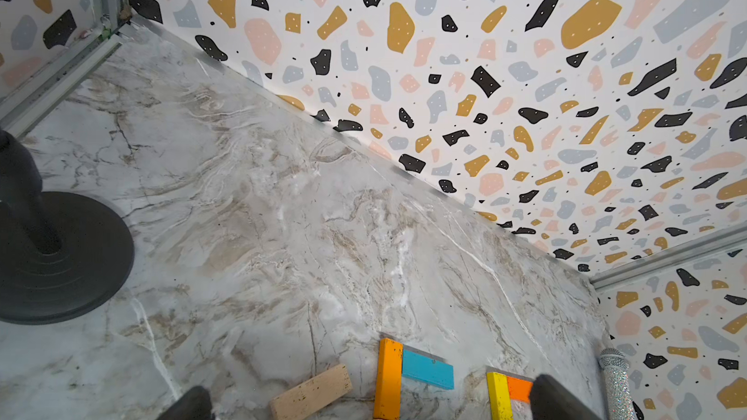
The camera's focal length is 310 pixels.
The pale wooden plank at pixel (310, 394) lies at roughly 0.33m from the camera.
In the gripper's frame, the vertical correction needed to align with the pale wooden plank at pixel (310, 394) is 0.21m down.
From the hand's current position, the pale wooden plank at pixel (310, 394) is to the left.
